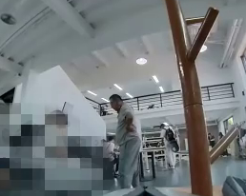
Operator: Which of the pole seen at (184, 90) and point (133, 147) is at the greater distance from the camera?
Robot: Measured from the camera, the farther of the pole seen at (184, 90) and point (133, 147) is point (133, 147).
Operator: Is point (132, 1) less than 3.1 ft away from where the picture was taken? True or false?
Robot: false
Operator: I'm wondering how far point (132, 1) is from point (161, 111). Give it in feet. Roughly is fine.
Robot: Straight-line distance, point (161, 111) to point (132, 1): 17 ft.
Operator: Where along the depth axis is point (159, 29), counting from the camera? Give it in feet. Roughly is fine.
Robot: Along the camera's viewing axis, point (159, 29) is 6 ft out.
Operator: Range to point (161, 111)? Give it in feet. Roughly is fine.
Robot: Point (161, 111) appears at a camera distance of 21 ft.
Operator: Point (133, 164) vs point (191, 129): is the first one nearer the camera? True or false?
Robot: false
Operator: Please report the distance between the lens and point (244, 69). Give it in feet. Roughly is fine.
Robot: The camera sees point (244, 69) at a depth of 16 ft.
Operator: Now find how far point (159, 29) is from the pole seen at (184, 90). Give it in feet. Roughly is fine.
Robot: The distance from the pole seen at (184, 90) to point (159, 29) is 6 ft.
